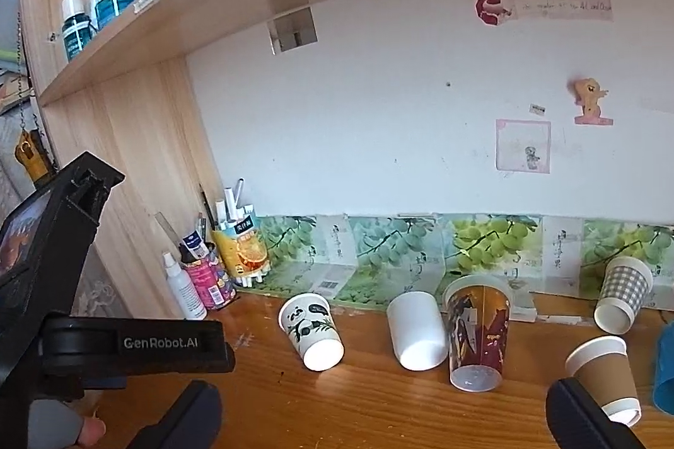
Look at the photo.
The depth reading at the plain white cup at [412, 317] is 457 mm.
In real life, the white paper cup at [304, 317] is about 104 mm long.
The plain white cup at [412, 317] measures 62 mm across.
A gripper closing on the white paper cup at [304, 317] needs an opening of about 58 mm.
